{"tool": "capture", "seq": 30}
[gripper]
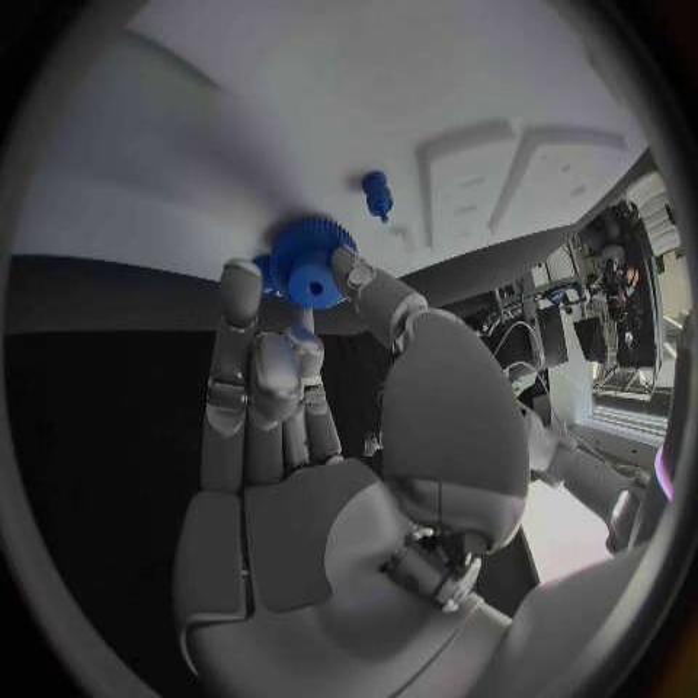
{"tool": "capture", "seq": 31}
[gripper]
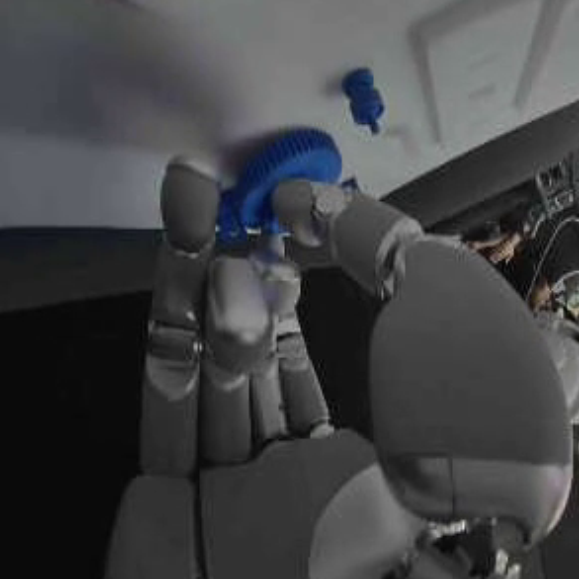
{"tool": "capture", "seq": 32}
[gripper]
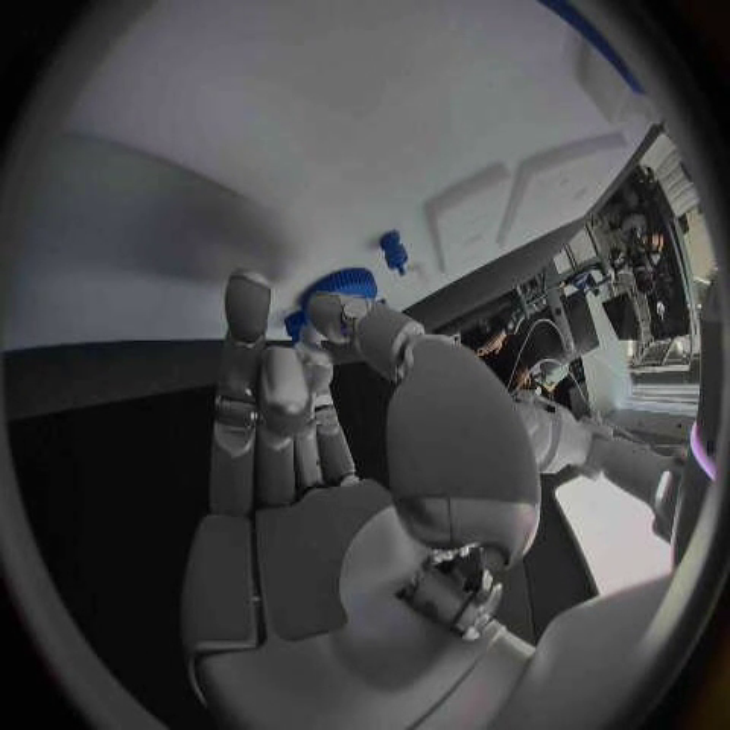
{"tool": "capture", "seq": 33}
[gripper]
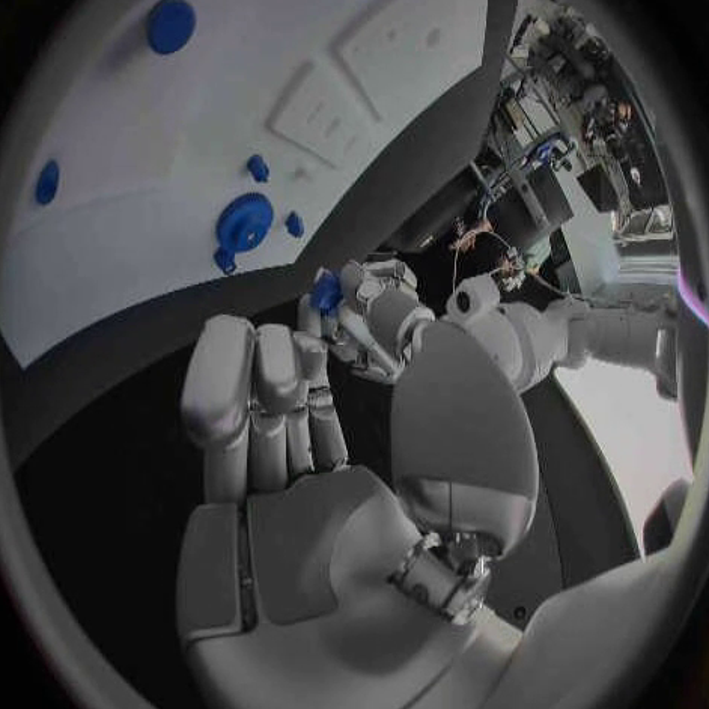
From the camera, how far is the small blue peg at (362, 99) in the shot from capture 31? Looks like 9 centimeters.
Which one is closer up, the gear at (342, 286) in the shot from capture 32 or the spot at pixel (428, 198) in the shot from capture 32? Closer: the spot at pixel (428, 198) in the shot from capture 32
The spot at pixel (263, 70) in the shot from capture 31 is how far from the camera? Roughly 8 centimeters.
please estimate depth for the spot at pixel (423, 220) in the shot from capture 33 The depth is 113 centimeters.
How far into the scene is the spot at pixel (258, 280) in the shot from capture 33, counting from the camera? Estimated at 31 centimeters.
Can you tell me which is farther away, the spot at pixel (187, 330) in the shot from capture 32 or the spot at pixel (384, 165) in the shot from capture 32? The spot at pixel (187, 330) in the shot from capture 32 lies farther out.
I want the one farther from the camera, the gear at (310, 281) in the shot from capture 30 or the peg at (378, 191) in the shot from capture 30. Farther: the gear
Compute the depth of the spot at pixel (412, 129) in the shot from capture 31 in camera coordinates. Roughly 14 centimeters.
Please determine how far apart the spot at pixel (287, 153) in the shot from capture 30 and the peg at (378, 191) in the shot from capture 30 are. Just about 5 centimeters.
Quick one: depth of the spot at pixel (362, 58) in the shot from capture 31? Depth: 8 centimeters.
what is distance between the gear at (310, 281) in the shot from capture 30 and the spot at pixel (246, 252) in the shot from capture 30 Just about 5 centimeters.
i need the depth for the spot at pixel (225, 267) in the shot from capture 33 It's 18 centimeters away.
